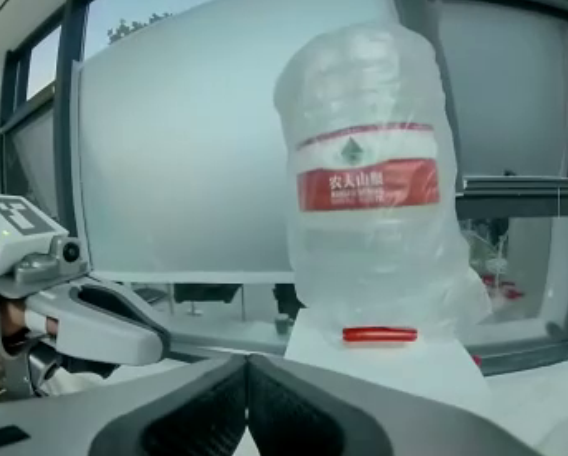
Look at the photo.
The range from the camera to the point at (197, 145) is 96.5 cm.
The point at (116, 24) appears at a camera distance of 99.3 cm.
Measured point to point, the point at (196, 246) and the point at (47, 68) are 173.3 cm apart.
Between the point at (252, 130) and the point at (98, 223), the more distant from the lens is the point at (98, 223).
From the lens, the point at (47, 68) is about 111.9 cm away.
The image puts the point at (196, 246) at a depth of 102.6 cm.
From where the picture was taken, the point at (209, 216) is about 99.6 cm away.
